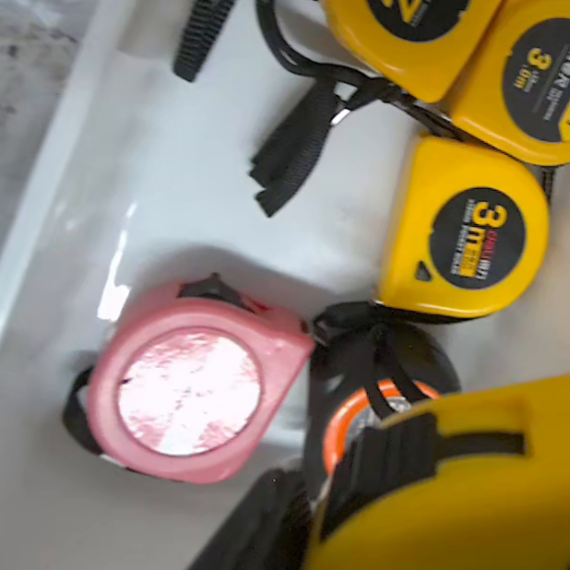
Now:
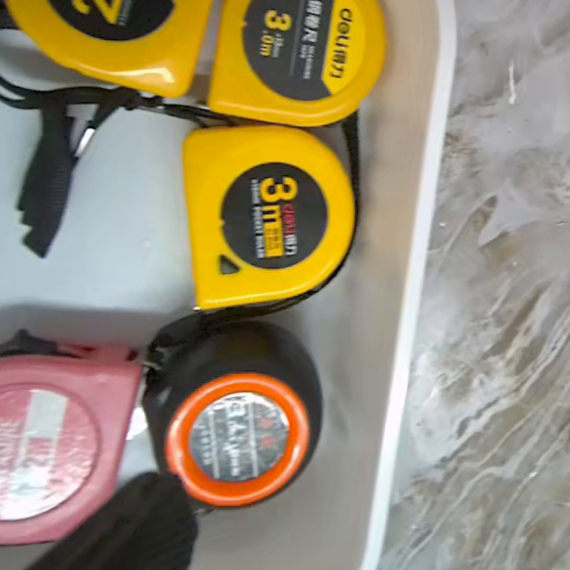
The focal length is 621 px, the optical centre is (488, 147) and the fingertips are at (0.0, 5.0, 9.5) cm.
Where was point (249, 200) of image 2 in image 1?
[461, 217]
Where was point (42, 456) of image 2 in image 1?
[208, 402]
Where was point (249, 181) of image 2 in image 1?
[467, 199]
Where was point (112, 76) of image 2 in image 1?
[385, 68]
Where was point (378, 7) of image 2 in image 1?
out of view
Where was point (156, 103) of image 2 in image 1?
[408, 103]
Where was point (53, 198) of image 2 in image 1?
[297, 165]
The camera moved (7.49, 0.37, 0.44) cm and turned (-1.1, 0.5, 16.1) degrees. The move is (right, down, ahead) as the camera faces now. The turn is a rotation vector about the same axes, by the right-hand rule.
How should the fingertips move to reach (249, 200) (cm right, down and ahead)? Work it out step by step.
Same point in image 1: (461, 217)
Lens distortion: small
Without the rotation = (461, 217) rotated by (1.1, -0.5, -16.1) degrees = (474, 211)
Shift in x = 474 - 249 = 225 px
Pixels from centre = 474 - 488 = -14 px
Depth = (focal length * move right - pixels from centre * move ahead) / shift = (621 * 7.49 - (-14) * 0.44) / 225 = (4651.29 - (-6.16)) / 225 = 4657.45 / 225 = 20.7 cm
Right of the camera ≈ -8.0 cm
Down from the camera ≈ 1.6 cm
Offset = (right, down, depth) - fingertips = (-8.0, 1.6, 20.7) - (0.0, 5.0, 9.5) = (-8.0, -3.4, 11.2) cm
Would closing now pinch that exact spot? no
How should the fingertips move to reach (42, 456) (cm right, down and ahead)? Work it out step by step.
Same point in image 1: (208, 402)
Lens distortion: small
Without the rotation = (208, 402) rotated by (1.1, -0.5, -16.1) degrees = (284, 457)
Shift in x = 284 - 42 = 242 px
Pixels from centre = 284 - 488 = -204 px
Depth = (focal length * move right - pixels from centre * move ahead) / shift = (621 * 7.49 - (-204) * 0.44) / 242 = (4651.29 - (-89.76)) / 242 = 4741.05 / 242 = 19.6 cm
Right of the camera ≈ -14.1 cm
Down from the camera ≈ 9.1 cm
Offset = (right, down, depth) - fingertips = (-14.1, 9.1, 19.6) - (0.0, 5.0, 9.5) = (-14.1, 4.1, 10.1) cm
Would closing now pinch that exact spot? no
